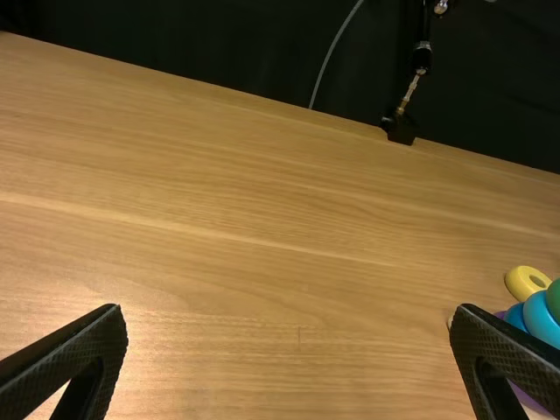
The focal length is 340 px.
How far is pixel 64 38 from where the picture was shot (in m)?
0.59

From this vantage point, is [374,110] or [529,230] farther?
[374,110]

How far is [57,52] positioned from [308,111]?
0.40m

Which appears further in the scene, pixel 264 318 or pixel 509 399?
pixel 264 318

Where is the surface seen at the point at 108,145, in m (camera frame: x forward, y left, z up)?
(0.365, 0.188, 0.067)

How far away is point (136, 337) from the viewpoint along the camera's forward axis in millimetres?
219

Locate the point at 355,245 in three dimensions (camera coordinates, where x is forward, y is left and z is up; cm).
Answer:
(35.0, -7.4, -3.8)

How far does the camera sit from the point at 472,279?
35.7 centimetres

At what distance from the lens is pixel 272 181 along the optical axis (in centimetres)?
39.8

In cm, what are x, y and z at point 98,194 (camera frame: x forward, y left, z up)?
(30.7, 16.6, 1.2)

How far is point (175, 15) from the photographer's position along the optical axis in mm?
575

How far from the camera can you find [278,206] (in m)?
0.36

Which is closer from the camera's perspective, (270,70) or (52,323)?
(52,323)

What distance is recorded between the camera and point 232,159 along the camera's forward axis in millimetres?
410

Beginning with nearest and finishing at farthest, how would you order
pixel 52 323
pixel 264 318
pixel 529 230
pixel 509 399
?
pixel 509 399, pixel 52 323, pixel 264 318, pixel 529 230

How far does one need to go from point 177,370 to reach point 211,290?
64 millimetres

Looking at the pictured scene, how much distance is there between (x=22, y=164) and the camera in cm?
31.0

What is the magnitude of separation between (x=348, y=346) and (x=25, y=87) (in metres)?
0.46

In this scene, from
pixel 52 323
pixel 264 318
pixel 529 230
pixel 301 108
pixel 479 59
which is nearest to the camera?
pixel 52 323

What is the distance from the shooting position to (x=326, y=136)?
1.750ft

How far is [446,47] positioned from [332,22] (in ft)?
0.76

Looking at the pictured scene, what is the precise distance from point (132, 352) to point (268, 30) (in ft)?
1.82

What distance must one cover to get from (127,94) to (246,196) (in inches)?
9.74
